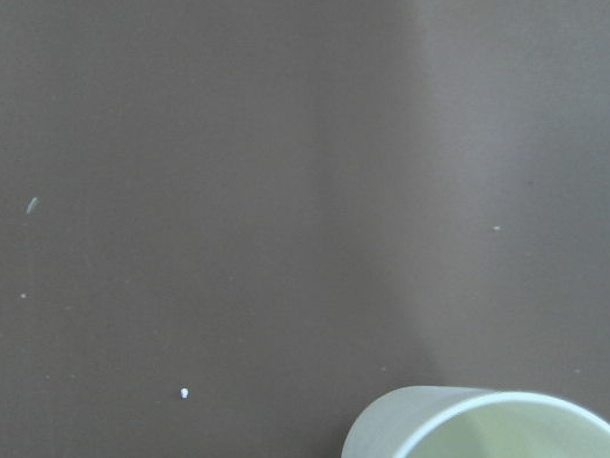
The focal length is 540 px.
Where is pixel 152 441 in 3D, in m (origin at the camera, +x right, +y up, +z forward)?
(-0.059, -0.082, 0.210)

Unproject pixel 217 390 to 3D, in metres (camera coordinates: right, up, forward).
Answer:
(-0.034, -0.063, 0.212)

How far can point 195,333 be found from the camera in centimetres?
21.5

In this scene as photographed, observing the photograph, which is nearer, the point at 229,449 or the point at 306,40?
the point at 229,449

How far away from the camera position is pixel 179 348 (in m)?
0.214

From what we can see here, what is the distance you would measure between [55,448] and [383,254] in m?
0.148

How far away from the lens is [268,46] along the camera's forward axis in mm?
231

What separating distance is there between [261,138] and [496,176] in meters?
0.099

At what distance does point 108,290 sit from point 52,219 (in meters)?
0.038

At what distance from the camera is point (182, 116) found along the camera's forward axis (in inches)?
8.97

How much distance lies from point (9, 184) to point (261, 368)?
0.129 meters

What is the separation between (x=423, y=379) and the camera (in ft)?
0.689

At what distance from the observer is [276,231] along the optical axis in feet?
0.721

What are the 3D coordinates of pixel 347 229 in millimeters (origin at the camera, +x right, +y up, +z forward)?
(17, 0, 219)

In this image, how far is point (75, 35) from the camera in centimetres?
23.4

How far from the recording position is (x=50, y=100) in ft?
0.756

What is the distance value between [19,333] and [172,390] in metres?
0.066

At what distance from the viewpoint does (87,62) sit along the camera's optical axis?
232 millimetres

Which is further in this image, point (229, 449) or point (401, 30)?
point (401, 30)

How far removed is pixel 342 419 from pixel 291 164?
10.3 centimetres
